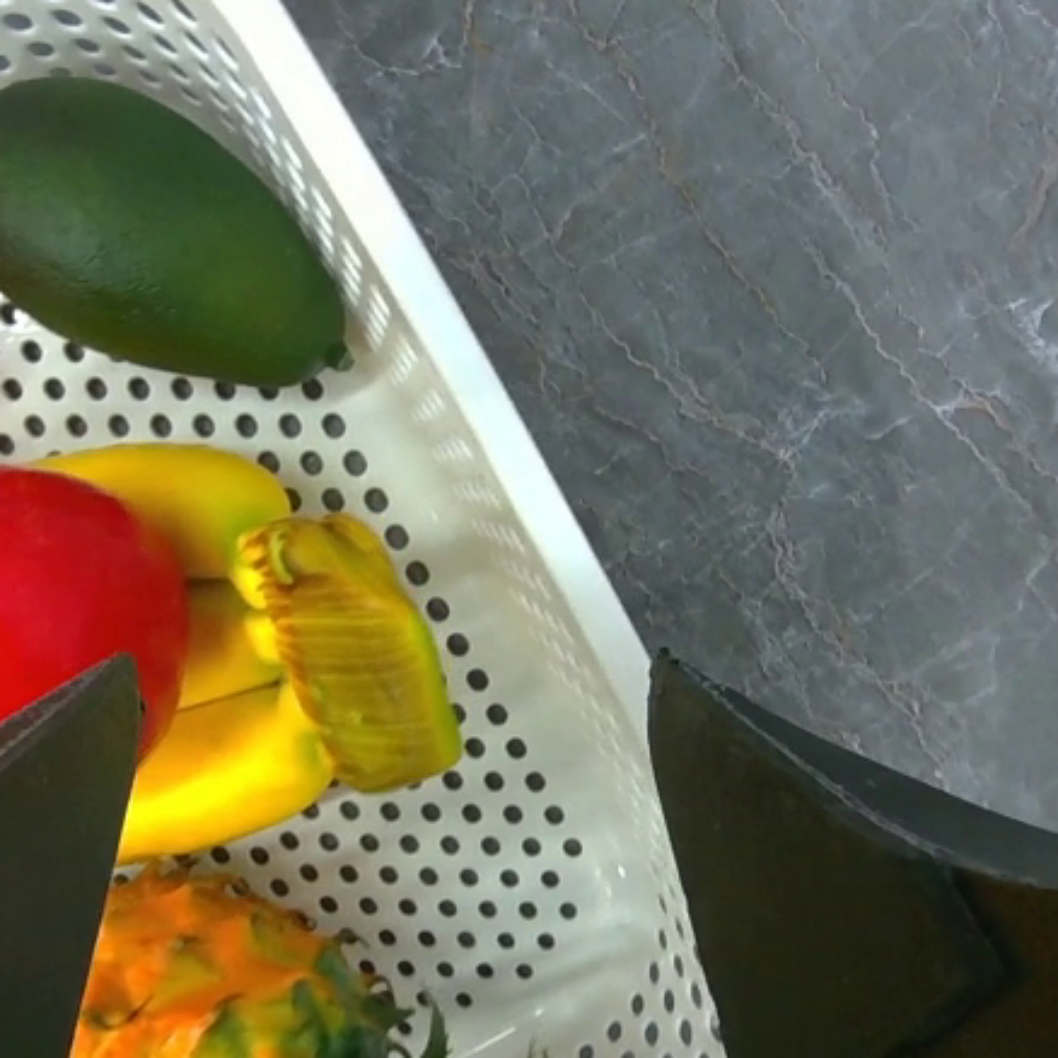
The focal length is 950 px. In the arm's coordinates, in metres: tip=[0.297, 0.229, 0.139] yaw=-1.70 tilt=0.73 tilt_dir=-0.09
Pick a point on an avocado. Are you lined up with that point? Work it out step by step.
Avocado: pixel (100, 206)
Spot straight below the gripper: (395, 666)
Offset right in the picture ≈ -0.064 m
Offset up in the picture ≈ 0.088 m
Picture right, in the arm's axes = (cos(yaw), sin(yaw)) = (cos(-1.70), sin(-1.70)) = (-0.129, -0.992)
Picture up, in the arm's axes = (-sin(yaw), cos(yaw)) = (0.992, -0.129)
Move = offset right · picture right + offset up · picture up = -0.064 · (-0.129, -0.992) + 0.088 · (0.992, -0.129) = (0.096, 0.052) m
Goal = tip + move = (0.297, 0.229) + (0.096, 0.052) = (0.393, 0.281) m
Length of the move = √(0.096² + 0.052²) = 0.109 m
Lined up (within 0.02 m)? 0.109 ≥ 0.02, so no
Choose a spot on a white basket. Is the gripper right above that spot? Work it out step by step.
White basket: pixel (508, 887)
Spot straight below the gripper: (395, 666)
Offset right in the picture ≈ 0.029 m
Offset up in the picture ≈ -0.097 m
Picture right, in the arm's axes = (cos(yaw), sin(yaw)) = (cos(-1.70), sin(-1.70)) = (-0.129, -0.992)
Picture up, in the arm's axes = (-sin(yaw), cos(yaw)) = (0.992, -0.129)
Move = offset right · picture right + offset up · picture up = 0.029 · (-0.129, -0.992) + (-0.097) · (0.992, -0.129) = (-0.100, -0.016) m
Goal = tip + move = (0.297, 0.229) + (-0.100, -0.016) = (0.197, 0.213) m
Length of the move = √((-0.100)² + (-0.016)²) = 0.101 m
Lined up (within 0.02 m)? 0.101 ≥ 0.02, so no
